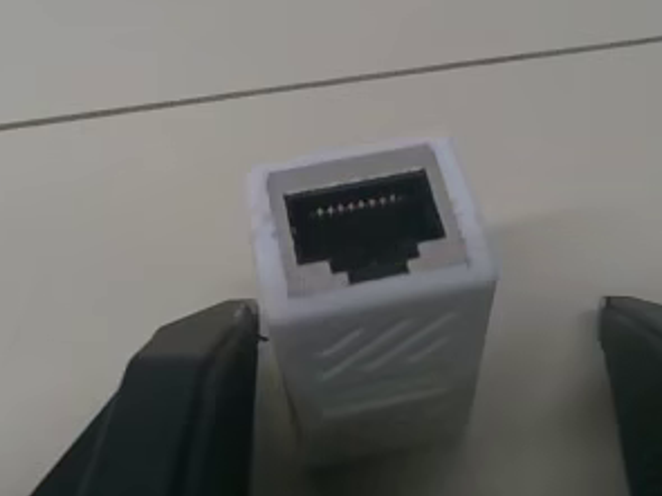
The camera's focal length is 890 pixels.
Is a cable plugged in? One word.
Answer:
No
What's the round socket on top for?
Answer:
It's not round; it's a rectangular, stepped network-style port.
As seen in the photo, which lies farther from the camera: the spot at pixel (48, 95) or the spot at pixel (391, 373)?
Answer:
Looks like the spot at pixel (48, 95).
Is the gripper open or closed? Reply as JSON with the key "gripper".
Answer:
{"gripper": "open"}
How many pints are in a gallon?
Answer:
Eight pints
